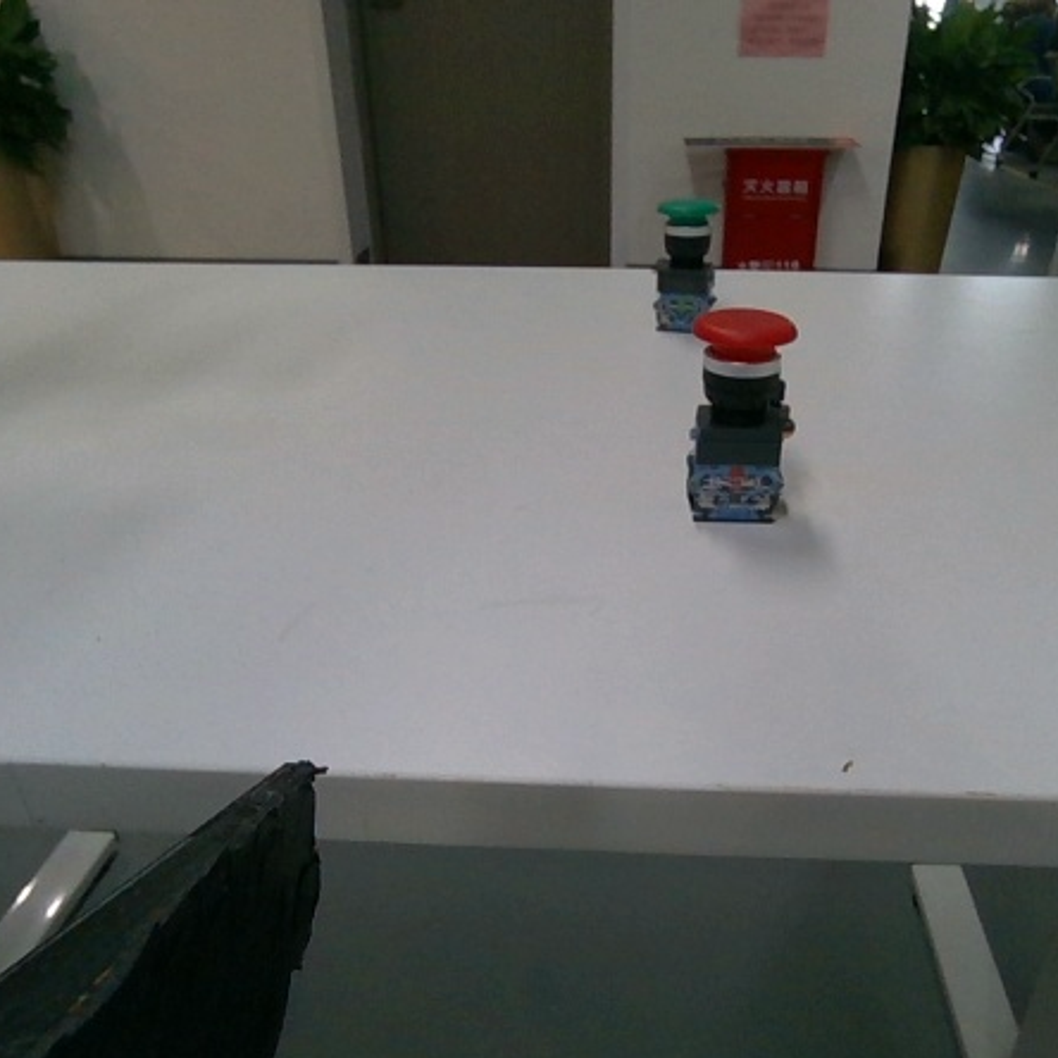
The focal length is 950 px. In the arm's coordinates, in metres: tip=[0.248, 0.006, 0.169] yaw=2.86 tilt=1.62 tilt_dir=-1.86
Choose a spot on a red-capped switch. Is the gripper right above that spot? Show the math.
Red-capped switch: pixel (742, 418)
Where the gripper would land: below the image
Gap right in the image ~ 0.036 m
Gap up in the image ~ 0.263 m
Image right, in the arm's axes = (cos(yaw), sin(yaw)) = (cos(2.86), sin(2.86)) = (-0.961, 0.278)
Image up, in the arm's axes = (-sin(yaw), cos(yaw)) = (-0.278, -0.961)
Move = gap right * image right + gap up * image up = 0.036 * (-0.961, 0.278) + 0.263 * (-0.278, -0.961) = (-0.108, -0.243) m
Goal = tip + move = (0.248, 0.006) + (-0.108, -0.243) = (0.140, -0.237) m
Distance to move = sqrt((-0.108)**2 + (-0.243)**2) = 0.266 m
Lined up (within 0.02 m)? 0.266 >= 0.02, so no
